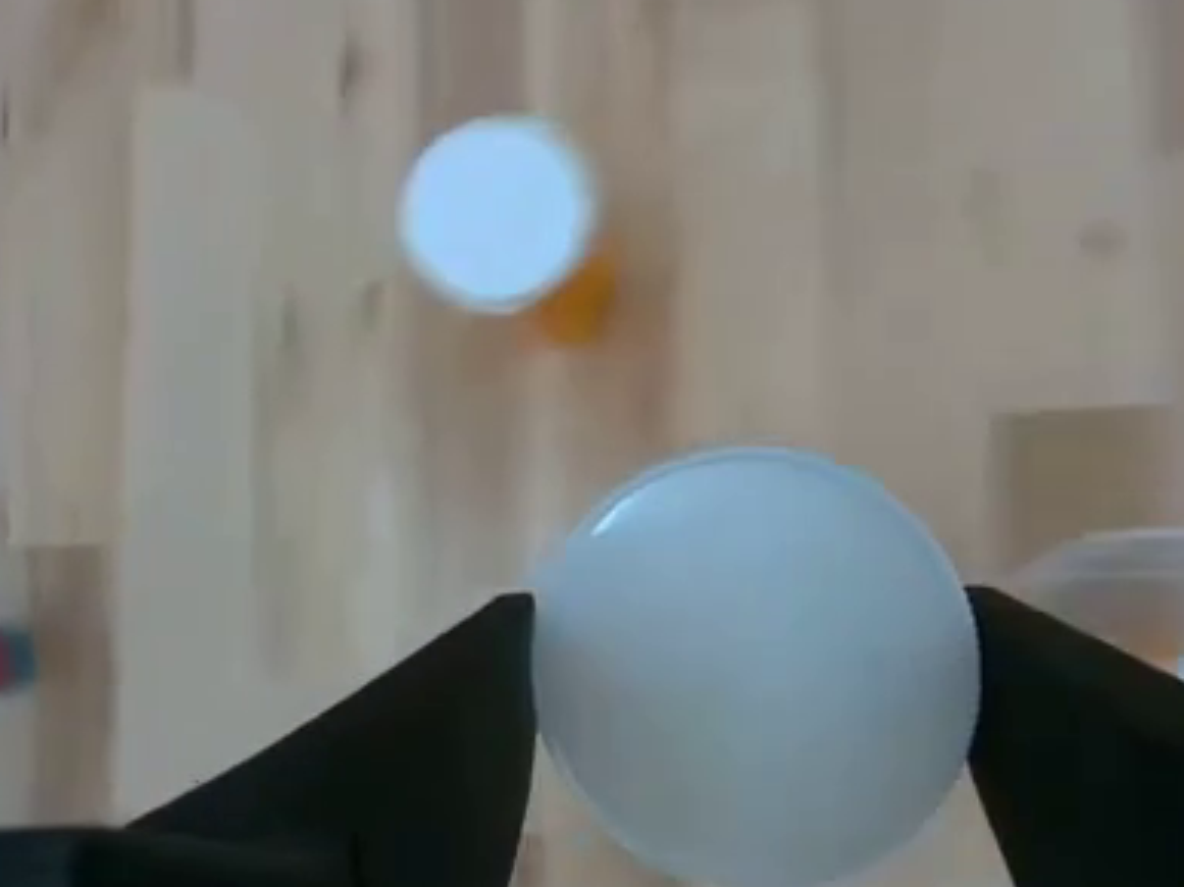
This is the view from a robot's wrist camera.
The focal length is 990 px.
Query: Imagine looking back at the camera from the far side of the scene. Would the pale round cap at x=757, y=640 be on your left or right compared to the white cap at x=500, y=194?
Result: Left.
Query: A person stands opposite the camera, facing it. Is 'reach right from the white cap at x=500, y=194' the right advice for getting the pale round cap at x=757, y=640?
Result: No.
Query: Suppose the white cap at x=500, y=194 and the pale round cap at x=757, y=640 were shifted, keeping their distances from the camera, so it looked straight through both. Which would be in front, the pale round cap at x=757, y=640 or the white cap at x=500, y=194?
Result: The pale round cap.
